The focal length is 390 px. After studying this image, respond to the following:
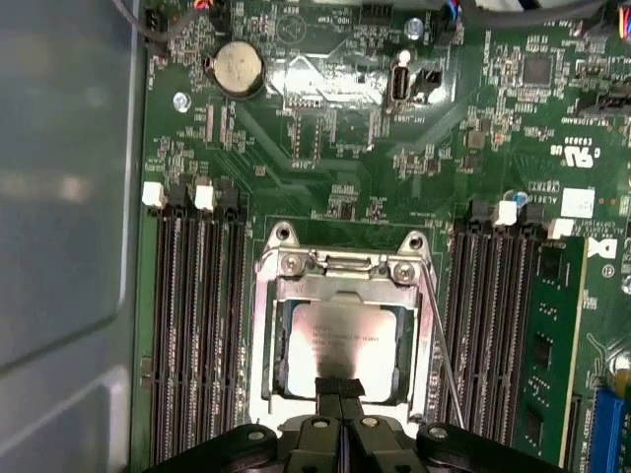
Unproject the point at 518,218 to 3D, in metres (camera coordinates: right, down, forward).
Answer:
(0.079, -0.009, 0.151)

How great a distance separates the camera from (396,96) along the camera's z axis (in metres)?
0.151

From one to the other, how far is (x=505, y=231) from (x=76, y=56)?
163mm

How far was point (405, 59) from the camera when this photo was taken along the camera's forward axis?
0.149 m

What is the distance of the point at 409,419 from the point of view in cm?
16.6

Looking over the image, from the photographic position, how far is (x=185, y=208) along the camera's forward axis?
0.152 m

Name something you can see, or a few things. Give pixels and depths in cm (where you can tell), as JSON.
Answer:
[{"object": "grey case wall", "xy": [60, 245], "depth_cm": 12.3}, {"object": "green memory module", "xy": [552, 345], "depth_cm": 14.3}, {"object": "thin wire locking lever", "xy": [447, 370]}, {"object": "silver cpu cover", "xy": [263, 334], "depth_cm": 16.7}]

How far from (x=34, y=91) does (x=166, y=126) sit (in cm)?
5.9

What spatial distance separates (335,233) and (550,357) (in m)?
0.094

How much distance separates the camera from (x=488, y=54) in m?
0.159

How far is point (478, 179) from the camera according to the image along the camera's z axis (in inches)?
6.38

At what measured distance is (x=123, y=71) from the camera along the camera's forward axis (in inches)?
6.00

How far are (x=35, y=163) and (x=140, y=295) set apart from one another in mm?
74

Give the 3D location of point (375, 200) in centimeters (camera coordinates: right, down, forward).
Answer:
(2.5, -1.7, 16.4)

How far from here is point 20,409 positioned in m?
0.111
